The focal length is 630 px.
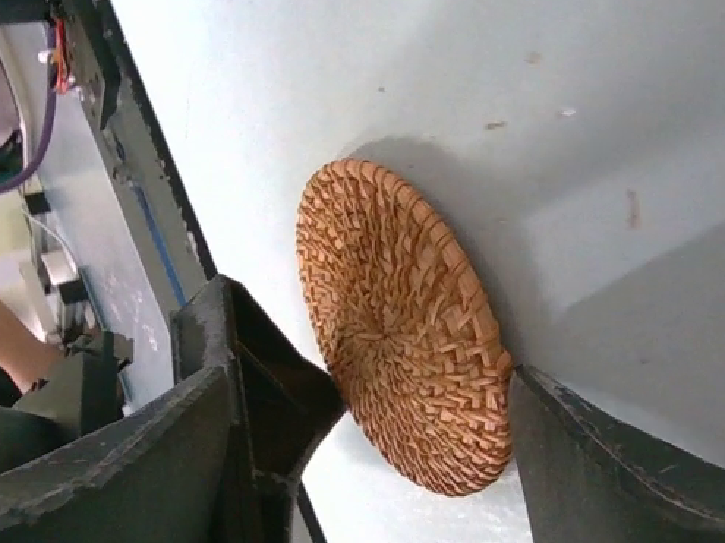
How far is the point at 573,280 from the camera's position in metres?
0.133

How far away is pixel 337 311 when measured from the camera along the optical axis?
0.209 m

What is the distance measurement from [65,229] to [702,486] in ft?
2.482

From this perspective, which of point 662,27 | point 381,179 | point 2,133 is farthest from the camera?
point 2,133

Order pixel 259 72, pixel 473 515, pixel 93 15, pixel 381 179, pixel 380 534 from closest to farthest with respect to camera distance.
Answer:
pixel 381 179 < pixel 473 515 < pixel 259 72 < pixel 380 534 < pixel 93 15

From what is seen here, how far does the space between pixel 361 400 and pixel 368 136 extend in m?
0.087

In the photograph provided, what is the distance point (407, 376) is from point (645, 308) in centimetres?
7.9

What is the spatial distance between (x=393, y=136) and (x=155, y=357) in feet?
1.312

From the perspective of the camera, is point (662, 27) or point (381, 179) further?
point (381, 179)

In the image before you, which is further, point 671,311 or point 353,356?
point 353,356

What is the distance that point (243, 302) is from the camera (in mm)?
193

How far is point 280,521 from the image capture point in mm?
149

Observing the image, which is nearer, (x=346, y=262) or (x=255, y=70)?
(x=346, y=262)

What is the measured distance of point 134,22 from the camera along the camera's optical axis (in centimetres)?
32.7

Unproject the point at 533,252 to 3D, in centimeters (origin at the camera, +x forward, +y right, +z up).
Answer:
(14.0, 3.8, 0.4)

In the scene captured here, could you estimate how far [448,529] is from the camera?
207 millimetres

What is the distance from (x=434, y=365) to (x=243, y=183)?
0.437ft

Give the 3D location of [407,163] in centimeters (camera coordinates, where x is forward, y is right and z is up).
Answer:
(16.9, 1.2, 2.9)

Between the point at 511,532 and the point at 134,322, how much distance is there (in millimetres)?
443

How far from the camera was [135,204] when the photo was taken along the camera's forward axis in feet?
1.362

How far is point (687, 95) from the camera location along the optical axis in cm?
10.2

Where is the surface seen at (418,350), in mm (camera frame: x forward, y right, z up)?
(175, 16, -22)

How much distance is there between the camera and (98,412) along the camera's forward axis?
0.166 metres
